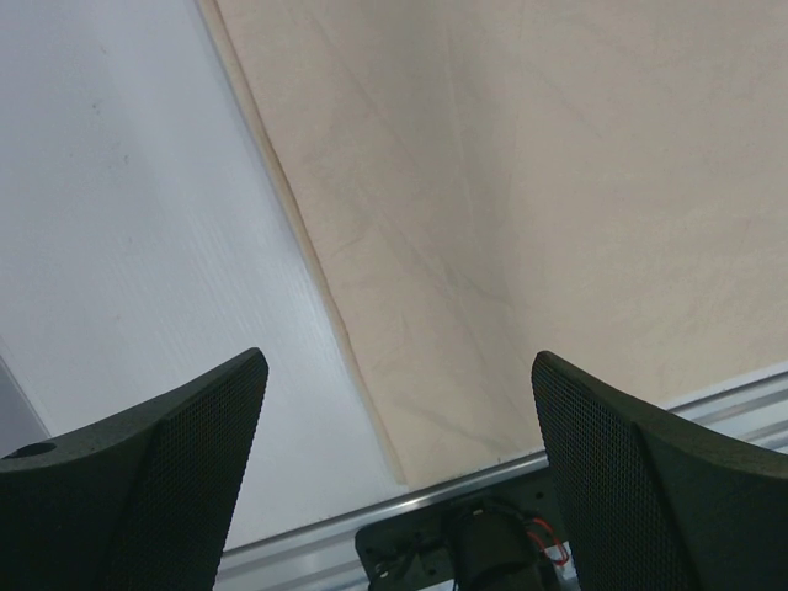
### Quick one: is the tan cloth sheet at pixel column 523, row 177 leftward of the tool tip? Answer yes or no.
No.

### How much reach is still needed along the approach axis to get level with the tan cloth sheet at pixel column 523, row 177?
The axial distance from the jaws to the tan cloth sheet at pixel column 523, row 177 is 17.7 cm.

